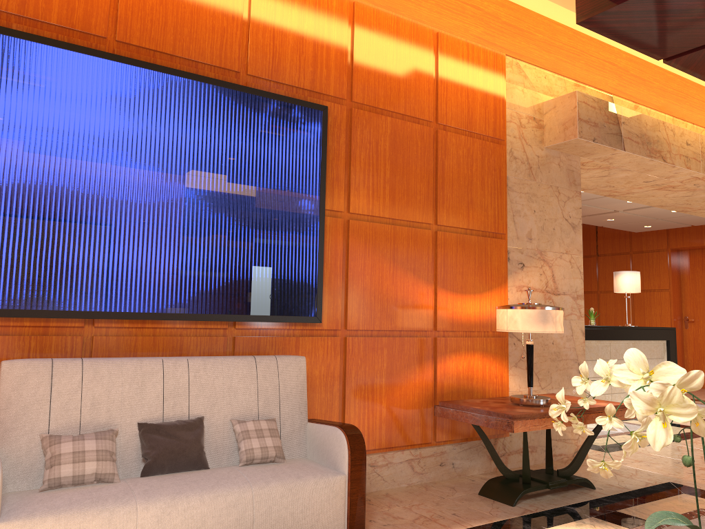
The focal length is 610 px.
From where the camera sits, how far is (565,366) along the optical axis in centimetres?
538

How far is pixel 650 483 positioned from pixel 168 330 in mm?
3664

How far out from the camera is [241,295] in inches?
144

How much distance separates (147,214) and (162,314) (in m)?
0.56

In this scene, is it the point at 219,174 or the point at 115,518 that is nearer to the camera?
the point at 115,518

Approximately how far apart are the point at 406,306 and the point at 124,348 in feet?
6.44

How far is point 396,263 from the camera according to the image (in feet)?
14.4

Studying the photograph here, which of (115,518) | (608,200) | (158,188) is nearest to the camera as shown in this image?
(115,518)

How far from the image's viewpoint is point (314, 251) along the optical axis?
3.97m

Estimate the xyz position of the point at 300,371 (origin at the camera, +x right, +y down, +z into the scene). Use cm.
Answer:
(-31, 77, 358)

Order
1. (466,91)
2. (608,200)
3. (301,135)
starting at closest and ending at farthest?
(301,135) < (466,91) < (608,200)

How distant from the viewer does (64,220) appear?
3.15 m

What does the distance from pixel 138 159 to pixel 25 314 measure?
0.99 meters

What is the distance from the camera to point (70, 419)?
2.85 m

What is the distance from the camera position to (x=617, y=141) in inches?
218

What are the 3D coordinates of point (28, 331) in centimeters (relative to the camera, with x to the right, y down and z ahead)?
(-164, 46, 308)

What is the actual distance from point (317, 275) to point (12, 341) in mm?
1750

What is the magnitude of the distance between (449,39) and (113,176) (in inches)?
115

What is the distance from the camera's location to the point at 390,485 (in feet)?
13.9

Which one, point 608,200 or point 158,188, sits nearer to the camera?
point 158,188

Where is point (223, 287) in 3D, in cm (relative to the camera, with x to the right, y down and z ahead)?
(-76, 28, 360)

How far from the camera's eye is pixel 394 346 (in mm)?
4312

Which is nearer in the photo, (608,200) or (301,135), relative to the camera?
(301,135)
